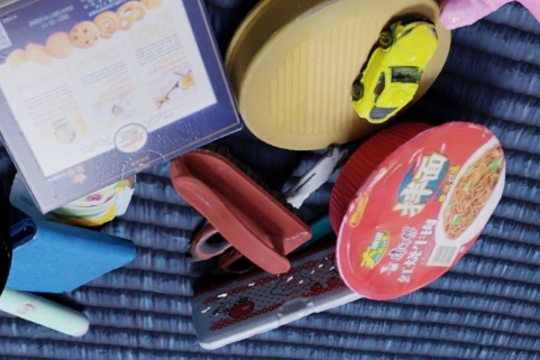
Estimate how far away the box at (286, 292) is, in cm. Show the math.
Opposite edges: (193, 325), (338, 274)
Physical size across the line of sight: about 15.9 cm
Size in the image = sqrt((338 - 193)^2 + (325 - 274)^2) = 154 px
Focal length: about 1030 px
Distance = focal length * physical size / size in the image = 1030 * 15.9 / 154 = 106.3 cm
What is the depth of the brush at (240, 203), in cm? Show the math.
Opposite edges: (175, 158), (291, 253)
Physical size across the line of sight: about 13.5 cm
Size in the image = sqrt((291 - 175)^2 + (253 - 158)^2) = 150 px
Distance = focal length * physical size / size in the image = 1030 * 13.5 / 150 = 92.7 cm
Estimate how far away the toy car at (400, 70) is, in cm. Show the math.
Opposite edges: (424, 18), (367, 121)
Physical size across the line of sight: about 9.7 cm
Size in the image = sqrt((424 - 367)^2 + (121 - 18)^2) = 118 px
Distance = focal length * physical size / size in the image = 1030 * 9.7 / 118 = 84.7 cm
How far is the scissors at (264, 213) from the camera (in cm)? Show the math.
Opposite edges: (173, 161), (341, 161)
Physical size across the line of sight: about 16.3 cm
Size in the image = 341 - 173 = 168 px
Distance = focal length * physical size / size in the image = 1030 * 16.3 / 168 = 99.9 cm
